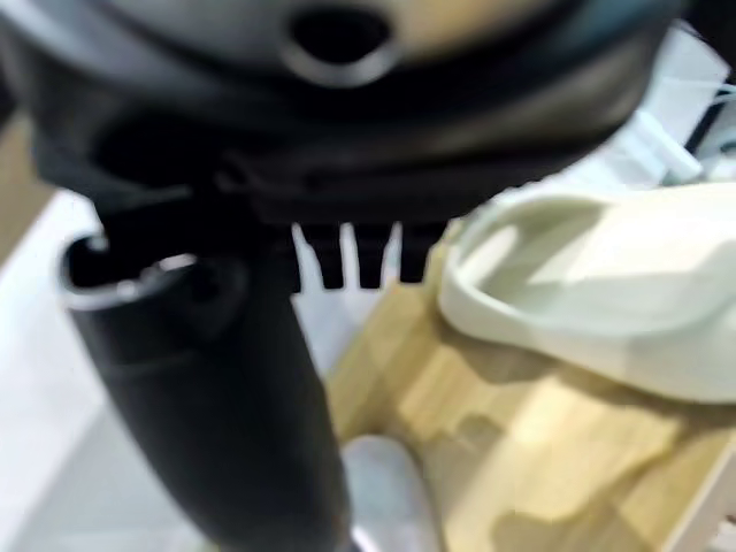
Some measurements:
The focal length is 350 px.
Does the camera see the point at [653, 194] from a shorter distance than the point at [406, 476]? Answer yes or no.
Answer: Yes
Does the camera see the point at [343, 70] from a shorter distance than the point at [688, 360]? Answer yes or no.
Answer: Yes
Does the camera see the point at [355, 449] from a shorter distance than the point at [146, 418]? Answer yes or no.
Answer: No
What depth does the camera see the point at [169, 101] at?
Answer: 4.5 centimetres
